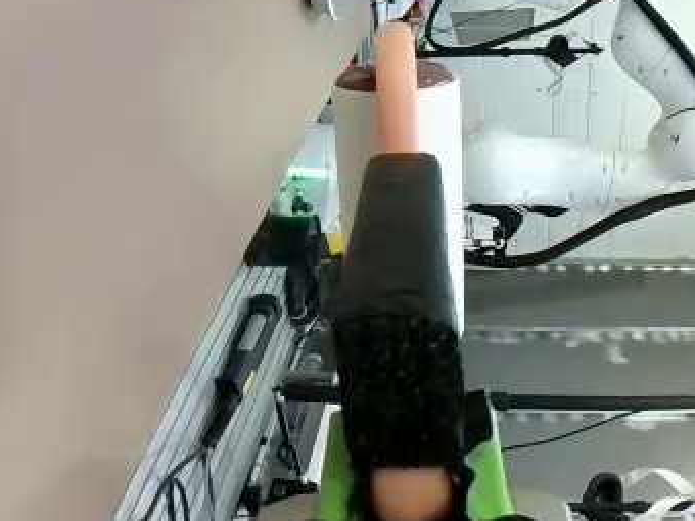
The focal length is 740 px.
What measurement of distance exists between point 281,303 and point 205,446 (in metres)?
0.32

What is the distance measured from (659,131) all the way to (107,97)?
930mm

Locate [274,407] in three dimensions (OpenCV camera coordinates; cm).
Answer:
(-11.8, 24.0, 118.6)

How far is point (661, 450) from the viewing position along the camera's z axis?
10.613ft

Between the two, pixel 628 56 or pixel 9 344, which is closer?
pixel 9 344

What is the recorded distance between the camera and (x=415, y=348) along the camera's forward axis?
0.348ft

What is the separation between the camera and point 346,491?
11.8 centimetres

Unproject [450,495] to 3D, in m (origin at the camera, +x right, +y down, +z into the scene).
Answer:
(0.016, 0.038, 0.114)

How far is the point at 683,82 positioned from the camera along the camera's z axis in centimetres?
104.4

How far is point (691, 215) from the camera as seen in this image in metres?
4.20

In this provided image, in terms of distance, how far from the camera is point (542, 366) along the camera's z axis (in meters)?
3.80

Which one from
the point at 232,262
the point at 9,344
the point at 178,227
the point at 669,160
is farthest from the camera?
the point at 669,160

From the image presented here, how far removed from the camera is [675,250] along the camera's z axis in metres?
4.36

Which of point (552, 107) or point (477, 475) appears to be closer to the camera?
point (477, 475)

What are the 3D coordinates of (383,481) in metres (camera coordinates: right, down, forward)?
(0.006, 0.035, 0.114)

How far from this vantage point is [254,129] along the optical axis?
2.178 feet

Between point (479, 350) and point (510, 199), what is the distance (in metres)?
2.95

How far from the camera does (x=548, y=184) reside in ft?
3.57

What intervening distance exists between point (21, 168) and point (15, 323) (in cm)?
7.4

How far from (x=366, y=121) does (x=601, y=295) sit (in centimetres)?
434.7

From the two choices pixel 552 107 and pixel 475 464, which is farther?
pixel 552 107

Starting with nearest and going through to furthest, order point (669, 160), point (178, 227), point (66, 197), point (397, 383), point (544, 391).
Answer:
point (397, 383) → point (66, 197) → point (178, 227) → point (669, 160) → point (544, 391)

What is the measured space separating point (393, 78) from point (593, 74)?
3916 mm
